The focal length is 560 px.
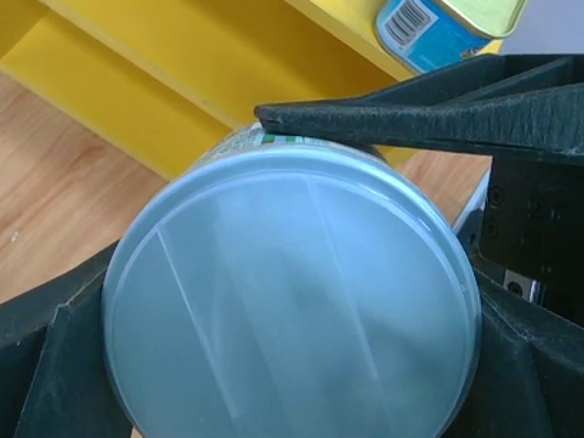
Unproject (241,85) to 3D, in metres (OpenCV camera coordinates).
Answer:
(-0.039, -0.104, 0.428)

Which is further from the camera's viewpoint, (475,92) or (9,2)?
(9,2)

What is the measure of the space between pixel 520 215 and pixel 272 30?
1.112ft

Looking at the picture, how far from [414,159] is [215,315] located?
635 millimetres

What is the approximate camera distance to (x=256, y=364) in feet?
0.32

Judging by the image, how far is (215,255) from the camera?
93 mm

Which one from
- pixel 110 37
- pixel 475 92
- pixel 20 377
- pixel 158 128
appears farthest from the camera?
pixel 158 128

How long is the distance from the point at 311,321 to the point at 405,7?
8.01 inches

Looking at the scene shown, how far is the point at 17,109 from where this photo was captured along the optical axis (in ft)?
1.80

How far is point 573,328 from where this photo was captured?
8.9 centimetres

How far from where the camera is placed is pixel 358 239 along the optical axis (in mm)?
92

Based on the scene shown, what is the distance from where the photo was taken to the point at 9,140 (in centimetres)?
54.0

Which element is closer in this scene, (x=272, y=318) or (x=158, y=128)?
(x=272, y=318)

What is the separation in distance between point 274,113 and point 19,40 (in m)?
0.53

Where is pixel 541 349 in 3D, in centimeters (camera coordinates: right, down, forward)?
(3.4, 1.8, 7.7)

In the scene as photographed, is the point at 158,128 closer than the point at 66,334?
No

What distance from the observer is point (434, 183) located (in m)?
0.70

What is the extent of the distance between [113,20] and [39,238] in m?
0.23

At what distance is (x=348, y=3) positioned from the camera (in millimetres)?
283

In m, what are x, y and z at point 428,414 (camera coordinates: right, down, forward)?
(0.024, 0.034, 0.101)

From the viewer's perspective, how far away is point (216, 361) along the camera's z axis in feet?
0.32

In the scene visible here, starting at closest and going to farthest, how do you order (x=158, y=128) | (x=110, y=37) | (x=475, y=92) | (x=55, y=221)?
(x=475, y=92) < (x=110, y=37) < (x=55, y=221) < (x=158, y=128)

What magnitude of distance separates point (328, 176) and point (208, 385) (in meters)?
0.04
